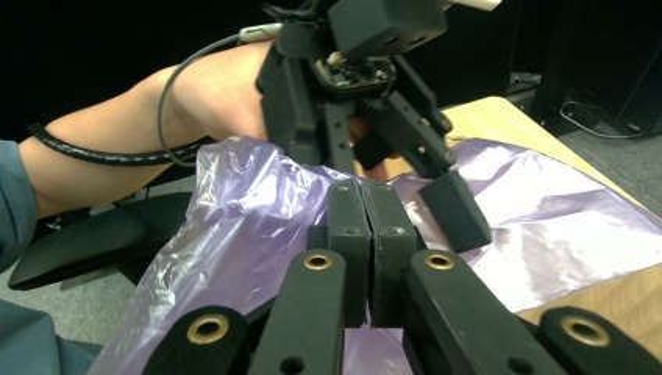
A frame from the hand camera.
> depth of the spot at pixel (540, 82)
59 inches
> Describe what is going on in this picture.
A black gripper with brass-coloured rings at its joints is at the front, with its two fingers together against a sheet of thin, shiny purple plastic. Behind it, a person's arm reaches in from the left, with a second black gripper-like device at the hand. The plastic lies partly over a light wooden surface, with a grey floor beyond.
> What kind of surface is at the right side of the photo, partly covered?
A light wooden tabletop
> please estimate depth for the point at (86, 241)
18 inches
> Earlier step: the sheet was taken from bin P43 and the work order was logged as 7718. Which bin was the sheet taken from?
Bin P43
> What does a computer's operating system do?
It manages the computer's hardware and lets other programs run on it.
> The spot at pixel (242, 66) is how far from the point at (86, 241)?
16 inches
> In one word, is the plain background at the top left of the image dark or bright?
Dark
